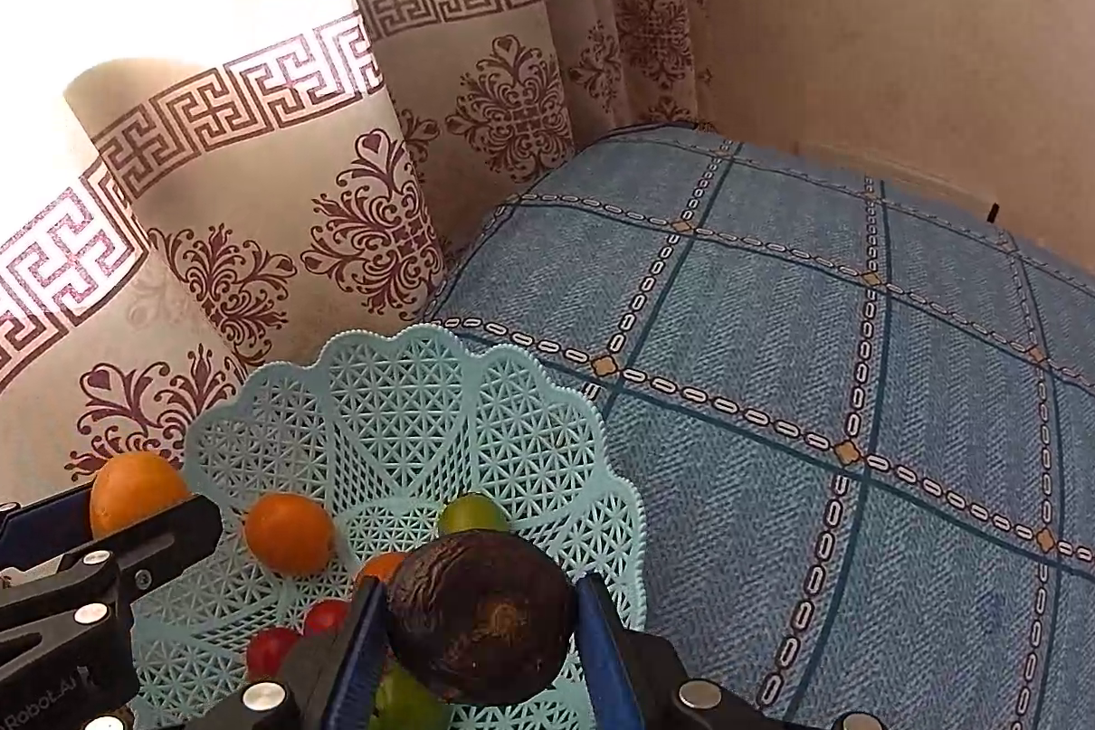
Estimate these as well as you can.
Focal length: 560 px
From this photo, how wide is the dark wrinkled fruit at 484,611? 4cm
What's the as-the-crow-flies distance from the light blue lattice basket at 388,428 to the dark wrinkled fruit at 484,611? 16cm
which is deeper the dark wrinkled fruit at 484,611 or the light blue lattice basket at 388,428 the light blue lattice basket
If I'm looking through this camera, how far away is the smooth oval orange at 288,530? 23cm
